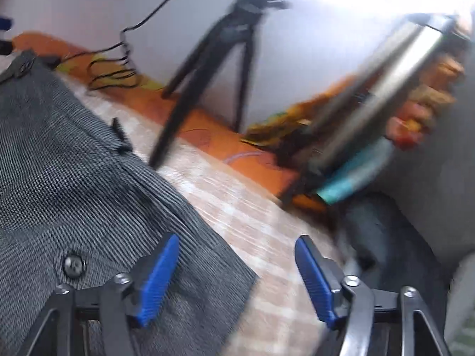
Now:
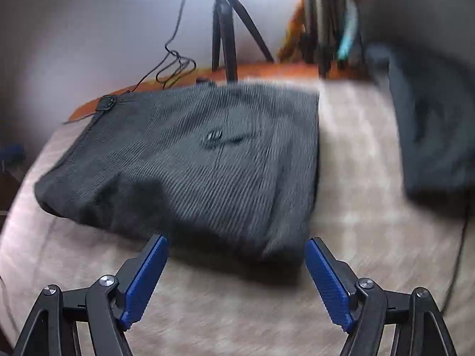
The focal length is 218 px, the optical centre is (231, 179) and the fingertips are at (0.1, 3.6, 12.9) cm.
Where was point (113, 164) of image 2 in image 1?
out of view
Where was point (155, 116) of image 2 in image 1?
[38, 140]
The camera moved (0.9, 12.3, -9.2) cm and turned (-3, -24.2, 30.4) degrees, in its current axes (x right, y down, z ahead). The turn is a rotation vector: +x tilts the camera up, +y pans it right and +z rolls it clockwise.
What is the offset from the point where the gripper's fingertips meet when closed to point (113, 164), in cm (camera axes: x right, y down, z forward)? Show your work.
Match in image 1: out of view, so can't triangulate
Estimated depth ≈ 23.8 cm
Right of the camera ≈ -14.4 cm
Down from the camera ≈ -1.8 cm
Offset = (right, down, depth) - fingertips = (-14.4, -1.8, 23.8) - (0.1, 3.6, 12.9) = (-14.5, -5.4, 10.9) cm
Would closing now pinch that exact spot? no
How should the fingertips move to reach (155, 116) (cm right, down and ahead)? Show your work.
Match in image 1: (38, 140)
Lens distortion: too large to triangulate
Estimated depth ≈ 27.4 cm
Right of the camera ≈ -10.3 cm
Down from the camera ≈ -8.5 cm
Offset = (right, down, depth) - fingertips = (-10.3, -8.5, 27.4) - (0.1, 3.6, 12.9) = (-10.4, -12.1, 14.5) cm
Would closing now pinch that exact spot? no
